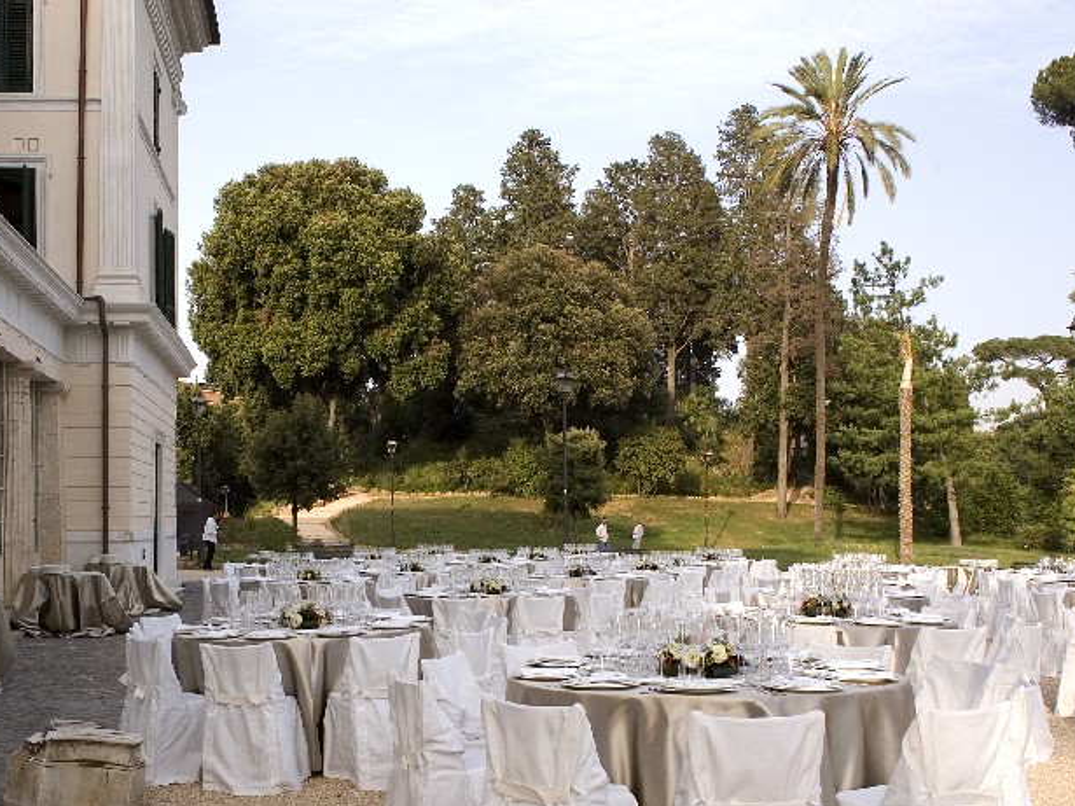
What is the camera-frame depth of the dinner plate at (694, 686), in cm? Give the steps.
Edge pixels: (659, 687), (739, 687)
Actual size across the view ≈ 34.1 cm
Apparent size = 739 - 659 = 80 px
Focal length ≈ 1290 px
Depth = focal length × actual size / apparent size = 1290 × 34.1 / 80 = 549.9 cm
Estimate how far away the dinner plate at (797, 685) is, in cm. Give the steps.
Edge pixels: (762, 684), (838, 684)
Actual size across the view ≈ 33.0 cm
Apparent size = 838 - 762 = 76 px
Depth = focal length × actual size / apparent size = 1290 × 33.0 / 76 = 560.1 cm
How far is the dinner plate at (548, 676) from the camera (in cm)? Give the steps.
Edge pixels: (513, 675), (576, 676)
Actual size across the view ≈ 29.4 cm
Apparent size = √((576 - 513)² + (676 - 675)²) = 63 px
Depth = focal length × actual size / apparent size = 1290 × 29.4 / 63 = 602.0 cm
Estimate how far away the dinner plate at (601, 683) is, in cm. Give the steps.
Edge pixels: (563, 684), (639, 685)
Actual size across the view ≈ 33.7 cm
Apparent size = √((639 - 563)² + (685 - 684)²) = 76 px
Depth = focal length × actual size / apparent size = 1290 × 33.7 / 76 = 572.0 cm
